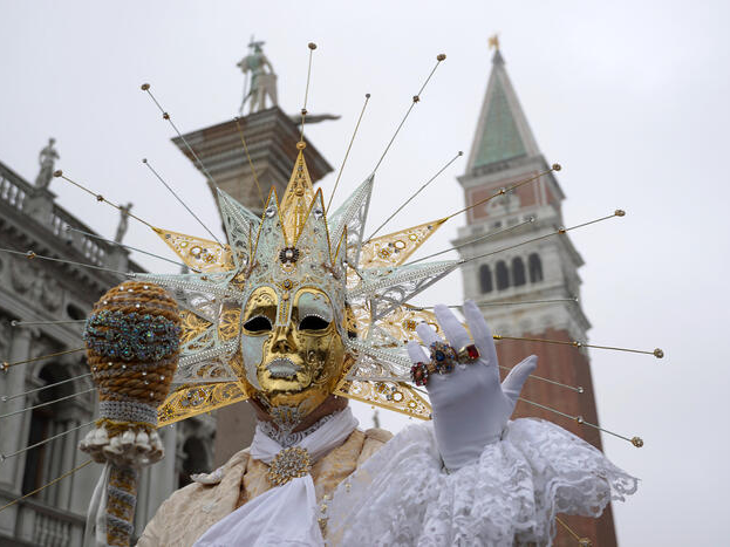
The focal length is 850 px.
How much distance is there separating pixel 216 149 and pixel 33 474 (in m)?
8.29

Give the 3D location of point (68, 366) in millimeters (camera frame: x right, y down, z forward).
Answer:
(-4283, 1338, 12382)

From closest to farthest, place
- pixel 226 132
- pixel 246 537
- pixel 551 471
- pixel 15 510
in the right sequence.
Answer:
pixel 551 471 < pixel 246 537 < pixel 226 132 < pixel 15 510

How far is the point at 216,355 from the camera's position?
3.33 metres

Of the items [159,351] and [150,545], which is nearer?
[159,351]

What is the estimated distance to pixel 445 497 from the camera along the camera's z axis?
2.40 metres

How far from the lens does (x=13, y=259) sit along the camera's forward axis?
12.2 meters

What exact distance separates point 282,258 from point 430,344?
91 cm

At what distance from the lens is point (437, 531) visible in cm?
232

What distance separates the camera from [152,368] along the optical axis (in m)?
2.39

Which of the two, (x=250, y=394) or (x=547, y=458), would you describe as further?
(x=250, y=394)

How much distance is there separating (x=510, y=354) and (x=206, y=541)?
85.8 ft

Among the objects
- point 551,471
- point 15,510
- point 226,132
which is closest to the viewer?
point 551,471

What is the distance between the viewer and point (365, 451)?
125 inches

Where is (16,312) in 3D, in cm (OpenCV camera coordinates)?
(-487, 54, 1200)

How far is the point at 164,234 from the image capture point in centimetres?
382

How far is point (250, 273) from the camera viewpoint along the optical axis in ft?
11.2

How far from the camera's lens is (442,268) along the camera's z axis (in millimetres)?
3423

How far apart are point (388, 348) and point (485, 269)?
3222 cm

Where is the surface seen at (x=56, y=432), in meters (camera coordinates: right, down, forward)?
(-4.42, 2.29, 12.30)

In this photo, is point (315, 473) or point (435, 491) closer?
point (435, 491)

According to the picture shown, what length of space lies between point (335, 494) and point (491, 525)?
731 millimetres

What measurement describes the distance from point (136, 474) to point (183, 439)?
11.8 meters
